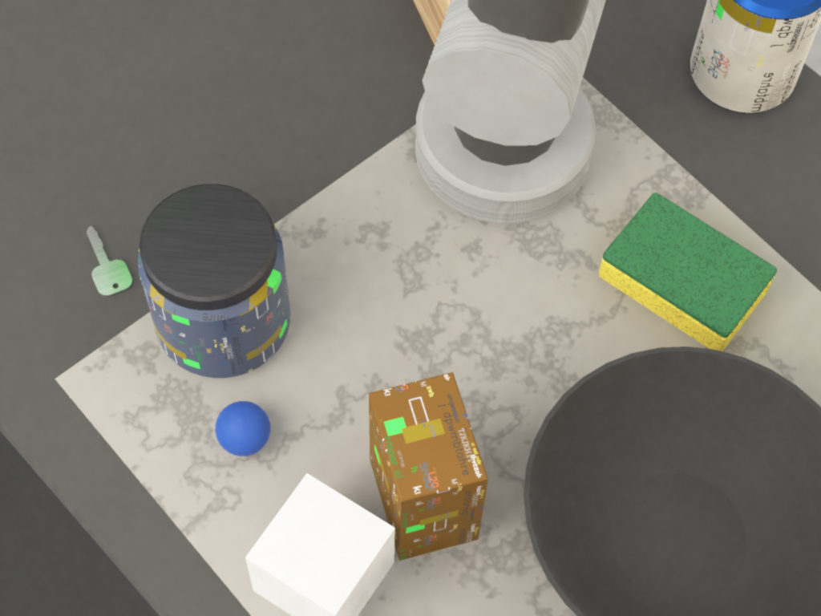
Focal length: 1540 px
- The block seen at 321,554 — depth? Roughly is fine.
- 844 millimetres.
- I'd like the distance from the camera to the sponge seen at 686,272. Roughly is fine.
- 965 millimetres.
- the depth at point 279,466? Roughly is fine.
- 931 millimetres.
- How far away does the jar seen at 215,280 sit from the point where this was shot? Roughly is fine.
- 874 millimetres.
